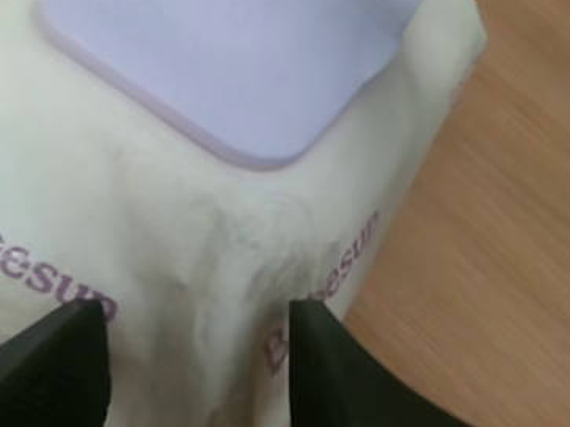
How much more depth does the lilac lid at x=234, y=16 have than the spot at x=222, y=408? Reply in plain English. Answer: That's about 1.0 inches.
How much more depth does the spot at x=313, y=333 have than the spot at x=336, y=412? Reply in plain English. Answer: That's about 0.9 inches.
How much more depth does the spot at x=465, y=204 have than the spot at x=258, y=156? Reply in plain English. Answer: That's about 5.3 inches.
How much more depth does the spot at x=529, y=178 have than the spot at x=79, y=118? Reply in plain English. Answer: That's about 6.6 inches.
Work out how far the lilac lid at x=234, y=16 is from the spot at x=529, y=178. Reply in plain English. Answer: Roughly 7.5 inches.
